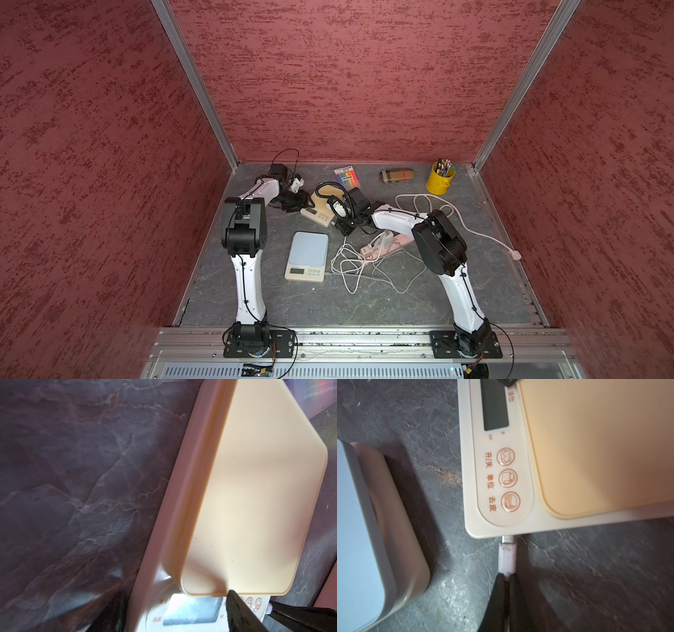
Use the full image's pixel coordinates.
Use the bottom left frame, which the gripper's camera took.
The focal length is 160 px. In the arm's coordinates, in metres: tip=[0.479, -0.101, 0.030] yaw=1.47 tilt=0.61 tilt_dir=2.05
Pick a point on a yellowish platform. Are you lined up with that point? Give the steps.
Yellowish platform: pixel (256, 480)
Where the gripper would land if lowered straight down: (176, 598)
Gap right in the picture ≈ 0.049 m
Gap up in the picture ≈ 0.066 m
Picture right, in the arm's axes = (cos(yaw), sin(yaw)) = (cos(1.47), sin(1.47)) = (0.101, 0.995)
Picture up, in the arm's axes = (-sin(yaw), cos(yaw)) = (-0.995, 0.101)
Move = gap right * picture right + gap up * picture up = 0.049 * (0.101, 0.995) + 0.066 * (-0.995, 0.101) = (-0.061, 0.055) m
Target = tip + move = (0.479, -0.101) + (-0.061, 0.055) = (0.418, -0.046) m
Distance to move = sqrt((-0.061)^2 + 0.055^2) = 0.082 m
Lined up (within 0.02 m)? 0.082 >= 0.02, so no
